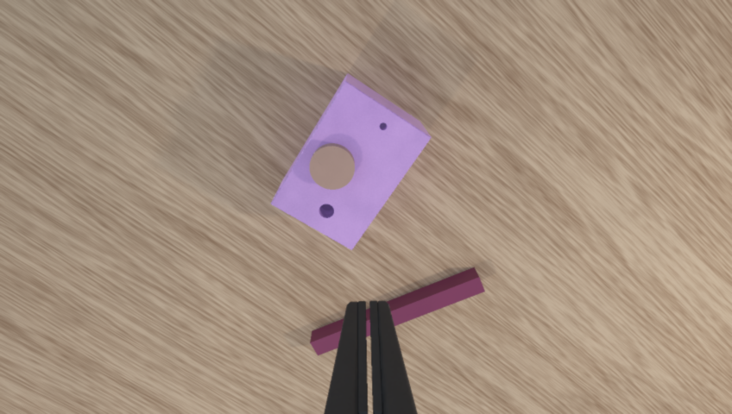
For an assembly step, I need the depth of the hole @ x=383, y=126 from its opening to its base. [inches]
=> 0.2 in.
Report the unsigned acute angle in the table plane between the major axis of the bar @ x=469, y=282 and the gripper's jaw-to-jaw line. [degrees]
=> 23 deg.
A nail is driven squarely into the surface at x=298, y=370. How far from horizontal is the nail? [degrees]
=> 90 deg.
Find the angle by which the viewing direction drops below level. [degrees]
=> 69 deg.
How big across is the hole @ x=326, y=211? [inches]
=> 0.4 in.
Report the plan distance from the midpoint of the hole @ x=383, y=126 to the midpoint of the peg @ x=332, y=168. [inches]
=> 1.6 in.
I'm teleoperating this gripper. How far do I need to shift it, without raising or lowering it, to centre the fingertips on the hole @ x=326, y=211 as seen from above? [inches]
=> 1.7 in.
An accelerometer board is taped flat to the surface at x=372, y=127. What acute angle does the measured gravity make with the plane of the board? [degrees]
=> 90 deg.
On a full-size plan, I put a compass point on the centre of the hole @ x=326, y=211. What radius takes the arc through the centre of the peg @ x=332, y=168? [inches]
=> 1.2 in.
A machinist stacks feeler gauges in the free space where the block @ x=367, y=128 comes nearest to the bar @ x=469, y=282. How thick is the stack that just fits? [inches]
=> 3.2 in.
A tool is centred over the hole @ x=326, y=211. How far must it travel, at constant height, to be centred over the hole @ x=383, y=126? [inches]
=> 2.6 in.
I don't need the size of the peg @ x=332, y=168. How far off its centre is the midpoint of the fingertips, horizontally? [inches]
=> 0.8 in.
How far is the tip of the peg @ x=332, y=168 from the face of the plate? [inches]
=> 0.3 in.
